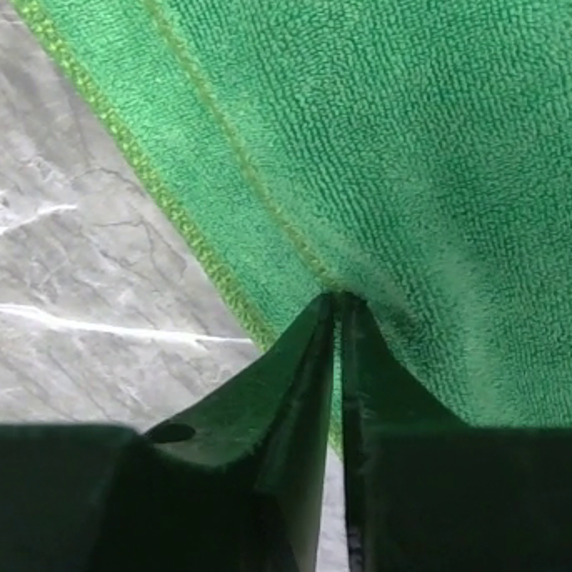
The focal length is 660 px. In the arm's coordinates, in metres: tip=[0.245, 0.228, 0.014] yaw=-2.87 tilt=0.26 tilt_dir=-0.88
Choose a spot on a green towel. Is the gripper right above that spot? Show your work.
Green towel: pixel (537, 92)
Where the gripper would land: (337, 308)
Offset right in the picture ~ 0.036 m
Offset up in the picture ~ 0.056 m
Picture right, in the arm's axes = (cos(yaw), sin(yaw)) = (cos(-2.87), sin(-2.87)) = (-0.963, -0.268)
Picture up, in the arm's axes = (-sin(yaw), cos(yaw)) = (0.268, -0.963)
Move = offset right * picture right + offset up * picture up = 0.036 * (-0.963, -0.268) + 0.056 * (0.268, -0.963) = (-0.020, -0.064) m
New position = tip + move = (0.245, 0.228) + (-0.020, -0.064) = (0.225, 0.164) m
Distance to move = sqrt((-0.020)**2 + (-0.064)**2) = 0.067 m
Lined up (within 0.02 m)? 0.067 >= 0.02, so no
